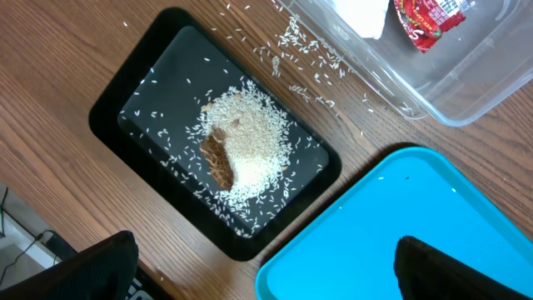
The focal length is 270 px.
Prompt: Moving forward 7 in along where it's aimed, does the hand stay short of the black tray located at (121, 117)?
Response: yes

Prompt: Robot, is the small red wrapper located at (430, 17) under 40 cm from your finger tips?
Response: yes

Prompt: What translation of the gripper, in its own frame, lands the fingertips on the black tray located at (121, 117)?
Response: 7.6 in to the left, 1.7 in down, 10.6 in forward

